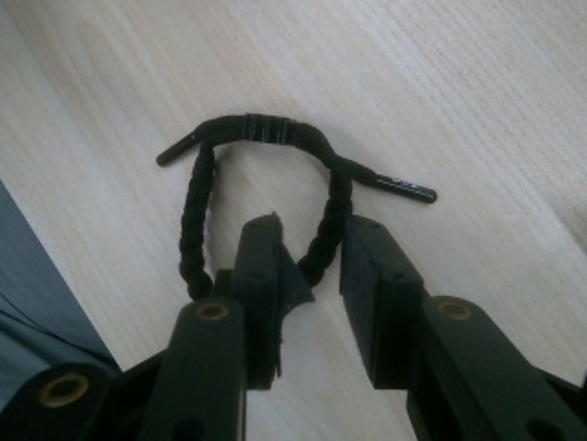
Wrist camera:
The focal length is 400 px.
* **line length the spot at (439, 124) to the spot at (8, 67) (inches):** 6.2
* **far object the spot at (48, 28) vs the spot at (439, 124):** spot at (48, 28)
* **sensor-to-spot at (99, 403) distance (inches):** 1.9
